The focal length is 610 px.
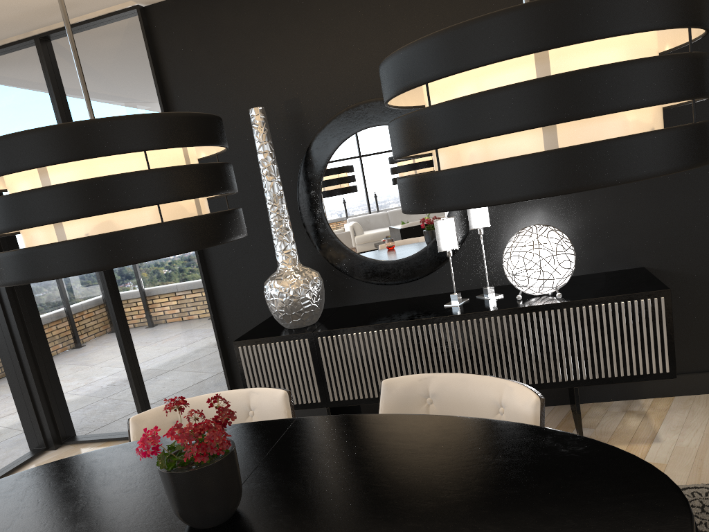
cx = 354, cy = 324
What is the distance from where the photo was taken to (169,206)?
122 cm

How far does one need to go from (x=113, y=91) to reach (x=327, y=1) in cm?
146

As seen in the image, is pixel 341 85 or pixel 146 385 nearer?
pixel 341 85

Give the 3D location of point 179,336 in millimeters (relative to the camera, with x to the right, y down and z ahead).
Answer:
(-1193, 80, 4172)

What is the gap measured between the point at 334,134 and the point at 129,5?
1446 mm

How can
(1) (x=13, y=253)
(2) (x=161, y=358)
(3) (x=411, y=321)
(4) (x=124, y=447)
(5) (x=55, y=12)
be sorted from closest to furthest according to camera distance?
1. (1) (x=13, y=253)
2. (4) (x=124, y=447)
3. (3) (x=411, y=321)
4. (5) (x=55, y=12)
5. (2) (x=161, y=358)

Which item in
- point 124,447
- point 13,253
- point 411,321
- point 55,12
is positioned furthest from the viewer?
point 55,12

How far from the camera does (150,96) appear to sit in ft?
12.4

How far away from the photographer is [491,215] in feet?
11.4

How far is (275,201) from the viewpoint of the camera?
10.9ft

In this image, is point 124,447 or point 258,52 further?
point 258,52

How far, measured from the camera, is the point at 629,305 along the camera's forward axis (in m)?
2.86

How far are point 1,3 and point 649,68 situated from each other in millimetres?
3544

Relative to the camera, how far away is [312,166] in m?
3.63

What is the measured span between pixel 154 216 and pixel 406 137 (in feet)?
1.73

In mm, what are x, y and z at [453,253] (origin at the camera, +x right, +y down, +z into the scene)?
(576, -417, 3567)

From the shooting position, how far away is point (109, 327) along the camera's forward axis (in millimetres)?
4282

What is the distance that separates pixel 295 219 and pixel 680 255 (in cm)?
220

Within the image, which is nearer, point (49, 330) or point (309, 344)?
point (309, 344)

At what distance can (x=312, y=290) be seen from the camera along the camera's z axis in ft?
11.1

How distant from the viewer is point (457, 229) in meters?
3.53

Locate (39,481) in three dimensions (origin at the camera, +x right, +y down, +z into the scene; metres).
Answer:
(-0.99, 0.49, 1.92)

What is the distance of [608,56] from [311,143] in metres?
2.85
